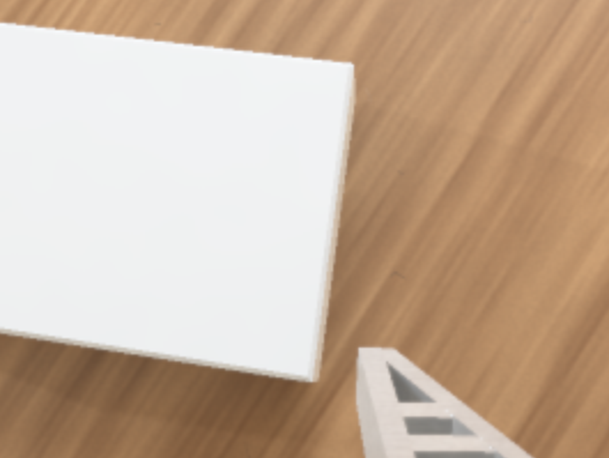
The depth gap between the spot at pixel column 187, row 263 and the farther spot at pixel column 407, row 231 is 1.1 inches.
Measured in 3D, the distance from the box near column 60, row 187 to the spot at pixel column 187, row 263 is 0.9 inches.
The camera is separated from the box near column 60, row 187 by 7.7 inches.
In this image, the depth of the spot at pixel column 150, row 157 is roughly 7.7 inches.
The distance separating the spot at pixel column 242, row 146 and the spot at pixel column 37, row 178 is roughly 1.3 inches.
